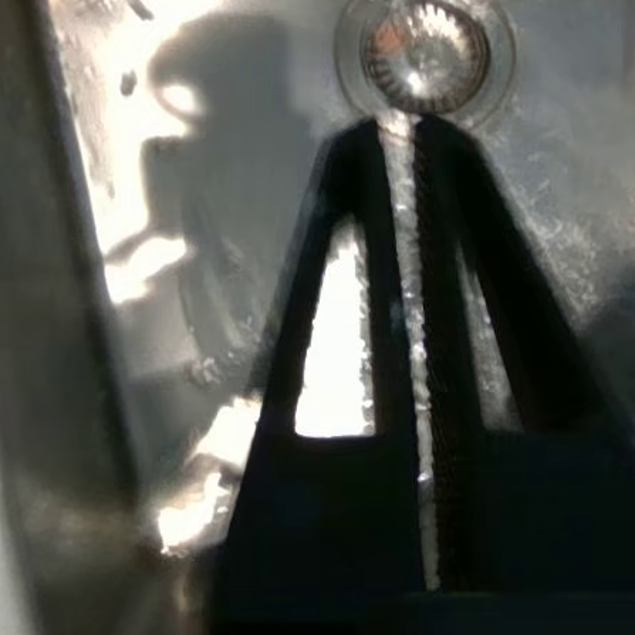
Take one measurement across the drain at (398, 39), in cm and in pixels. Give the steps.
Real size ≈ 11.9 cm
Edge pixels: (338, 33), (512, 52)
Size in pixels = √((512 − 338)² + (52 − 33)²) = 175 px
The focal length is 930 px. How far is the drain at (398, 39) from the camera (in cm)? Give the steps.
Distance from the camera = focal length × real size ÷ size in pixels = 930 × 11.9 ÷ 175 = 63.2 cm
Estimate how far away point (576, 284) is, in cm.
60.3
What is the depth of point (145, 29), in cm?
61.1
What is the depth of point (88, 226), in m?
0.588
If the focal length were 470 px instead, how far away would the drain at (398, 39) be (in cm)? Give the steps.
Distance from the camera = focal length × real size ÷ size in pixels = 470 × 11.9 ÷ 175 = 32.0 cm
